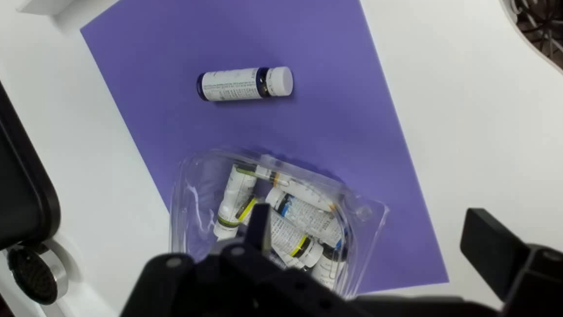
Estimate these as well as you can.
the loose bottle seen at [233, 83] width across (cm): 2.4
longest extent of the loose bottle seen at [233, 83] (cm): 8.2
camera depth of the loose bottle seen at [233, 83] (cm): 28.4
